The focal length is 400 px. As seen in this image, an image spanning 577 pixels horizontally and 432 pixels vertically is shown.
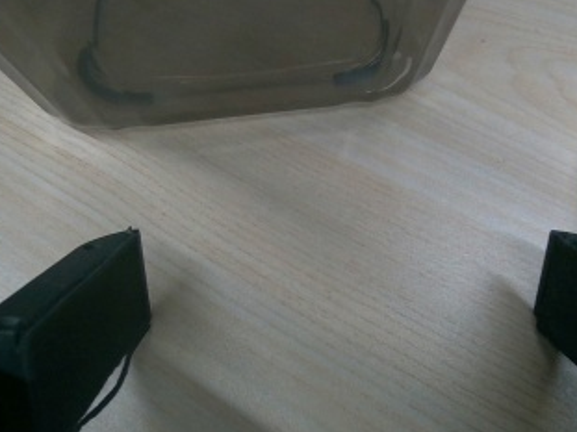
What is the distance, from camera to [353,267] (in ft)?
0.336

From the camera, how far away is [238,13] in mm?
147

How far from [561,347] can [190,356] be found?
3.24 inches

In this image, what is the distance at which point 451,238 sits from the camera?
0.105 meters

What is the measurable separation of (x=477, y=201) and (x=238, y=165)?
0.068 m

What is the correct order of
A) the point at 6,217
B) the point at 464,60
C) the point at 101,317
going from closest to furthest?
the point at 101,317 < the point at 6,217 < the point at 464,60

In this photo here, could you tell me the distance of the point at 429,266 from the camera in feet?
0.334

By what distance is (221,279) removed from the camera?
0.102 metres

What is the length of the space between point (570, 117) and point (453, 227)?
0.057 metres

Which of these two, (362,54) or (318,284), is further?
(362,54)

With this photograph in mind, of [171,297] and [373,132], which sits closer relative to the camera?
[171,297]

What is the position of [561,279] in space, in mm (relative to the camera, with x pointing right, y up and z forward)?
(53, -12, 75)

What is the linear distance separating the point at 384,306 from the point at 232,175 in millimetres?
55

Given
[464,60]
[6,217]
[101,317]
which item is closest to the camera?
[101,317]

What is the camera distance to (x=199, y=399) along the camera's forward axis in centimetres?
9.0

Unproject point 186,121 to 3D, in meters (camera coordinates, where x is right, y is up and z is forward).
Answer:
(-0.031, 0.029, 0.126)

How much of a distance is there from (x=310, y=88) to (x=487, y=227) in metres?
0.068

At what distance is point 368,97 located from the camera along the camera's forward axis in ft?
0.418

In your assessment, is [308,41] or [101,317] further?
[308,41]

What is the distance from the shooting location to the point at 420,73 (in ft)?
0.431

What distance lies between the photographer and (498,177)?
113 millimetres

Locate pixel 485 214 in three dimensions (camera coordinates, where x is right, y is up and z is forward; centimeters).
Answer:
(5.4, 0.0, 10.8)

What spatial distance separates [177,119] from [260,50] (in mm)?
39
